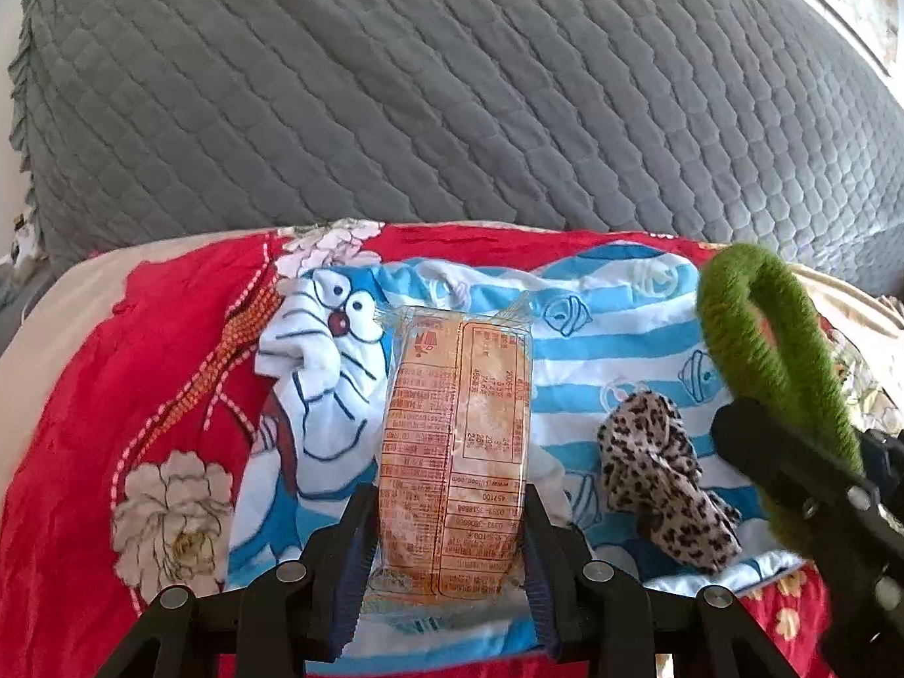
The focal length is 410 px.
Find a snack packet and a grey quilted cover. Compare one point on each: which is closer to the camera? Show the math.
Snack packet: pixel (453, 453), depth ≈ 10.0 cm
Grey quilted cover: pixel (198, 85), depth ≈ 29.9 cm
Depths: 10.0 < 29.9
Closer: snack packet
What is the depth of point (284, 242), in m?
0.349
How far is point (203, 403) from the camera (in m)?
0.228
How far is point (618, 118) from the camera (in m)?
0.392
